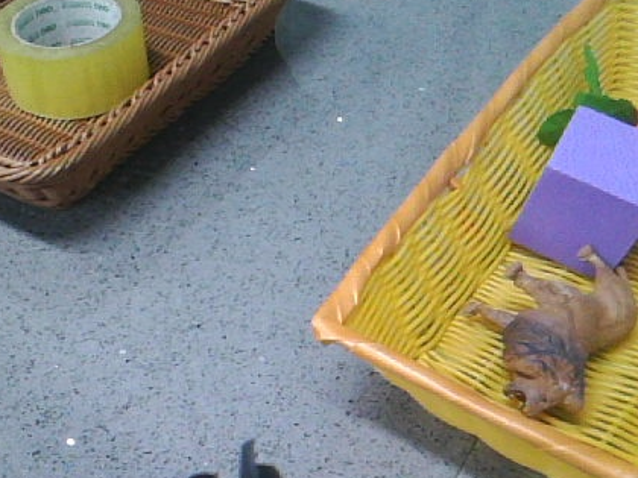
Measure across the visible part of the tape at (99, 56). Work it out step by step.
Physical size ≈ 10.5 cm
Edges: (0, 63), (144, 39)
Apparent size = √((144 - 0)² + (63 - 39)²) = 146 px
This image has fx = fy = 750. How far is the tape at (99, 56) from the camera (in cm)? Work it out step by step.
Depth = focal length · physical size / apparent size = 750 · 10.5 / 146 = 53.9 cm
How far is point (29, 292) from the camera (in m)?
0.464
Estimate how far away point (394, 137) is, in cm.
54.2
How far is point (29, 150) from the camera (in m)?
0.538
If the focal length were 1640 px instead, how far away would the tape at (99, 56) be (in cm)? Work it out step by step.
Depth = focal length · physical size / apparent size = 1640 · 10.5 / 146 = 117.9 cm
